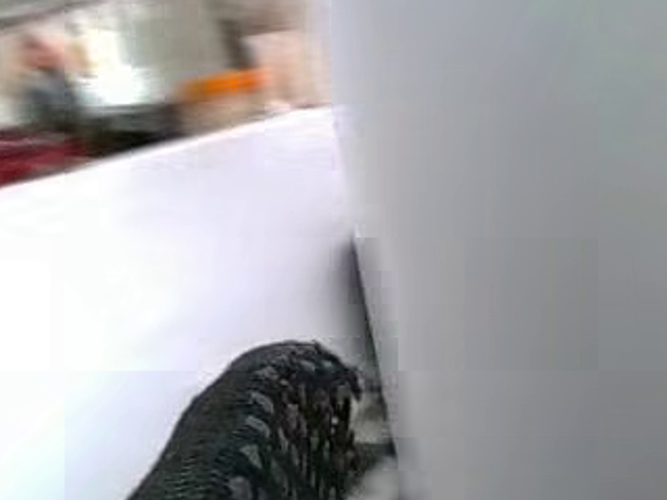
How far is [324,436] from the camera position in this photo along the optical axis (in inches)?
3.39

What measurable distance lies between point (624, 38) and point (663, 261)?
0.58 inches

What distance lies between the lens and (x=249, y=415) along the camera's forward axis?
0.252 ft

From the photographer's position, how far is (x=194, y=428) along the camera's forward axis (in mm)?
78

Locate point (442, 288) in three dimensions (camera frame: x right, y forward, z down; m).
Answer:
(0.008, 0.059, 0.003)

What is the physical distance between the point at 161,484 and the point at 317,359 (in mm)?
29

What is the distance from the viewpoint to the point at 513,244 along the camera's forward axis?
0.182 ft

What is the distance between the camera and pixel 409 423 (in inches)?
2.51

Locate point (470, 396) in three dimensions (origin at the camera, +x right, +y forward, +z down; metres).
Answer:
(0.010, 0.059, 0.011)

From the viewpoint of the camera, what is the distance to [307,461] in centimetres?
8.1

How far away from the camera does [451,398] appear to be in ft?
0.196

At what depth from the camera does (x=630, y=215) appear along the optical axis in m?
0.053

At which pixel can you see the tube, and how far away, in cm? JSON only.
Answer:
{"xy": [611, 340], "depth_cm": 5.3}

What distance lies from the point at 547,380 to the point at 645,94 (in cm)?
2.0

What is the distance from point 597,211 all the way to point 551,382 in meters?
0.012
